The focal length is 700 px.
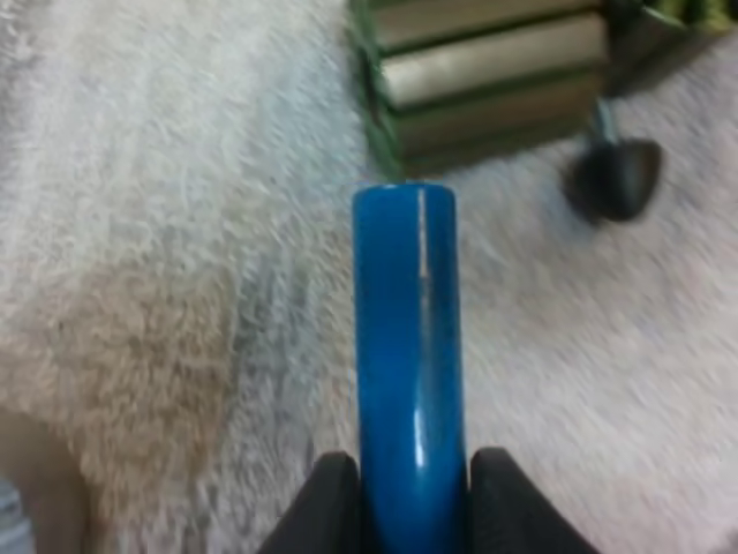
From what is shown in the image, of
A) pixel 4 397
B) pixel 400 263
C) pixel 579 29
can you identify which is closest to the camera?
pixel 400 263

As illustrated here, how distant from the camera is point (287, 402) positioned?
0.16 meters

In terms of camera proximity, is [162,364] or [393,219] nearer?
[393,219]

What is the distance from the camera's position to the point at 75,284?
15.4 cm

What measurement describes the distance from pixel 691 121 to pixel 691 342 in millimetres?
52

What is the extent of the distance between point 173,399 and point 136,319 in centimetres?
1.9

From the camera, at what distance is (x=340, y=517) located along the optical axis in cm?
8.1

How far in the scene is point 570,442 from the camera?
0.536ft

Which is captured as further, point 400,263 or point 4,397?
point 4,397

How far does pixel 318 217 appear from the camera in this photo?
0.521 ft

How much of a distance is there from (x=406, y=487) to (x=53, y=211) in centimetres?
10.5

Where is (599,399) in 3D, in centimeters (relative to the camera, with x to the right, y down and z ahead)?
(5.0, 2.6, 16.4)

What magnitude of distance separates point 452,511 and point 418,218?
0.132ft

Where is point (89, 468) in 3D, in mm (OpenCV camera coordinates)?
(-63, 38, 153)

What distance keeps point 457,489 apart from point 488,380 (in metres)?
0.07

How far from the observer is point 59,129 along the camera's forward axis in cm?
15.4

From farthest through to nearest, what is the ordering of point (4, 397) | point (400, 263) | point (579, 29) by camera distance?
point (4, 397), point (579, 29), point (400, 263)

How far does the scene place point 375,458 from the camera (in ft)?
0.31

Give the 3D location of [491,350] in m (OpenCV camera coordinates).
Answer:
(0.025, 0.014, 0.162)

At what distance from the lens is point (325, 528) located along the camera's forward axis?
0.07m

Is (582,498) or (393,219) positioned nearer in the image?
(393,219)

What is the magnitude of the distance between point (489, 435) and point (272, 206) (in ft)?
0.24

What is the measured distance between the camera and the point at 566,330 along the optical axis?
164 millimetres
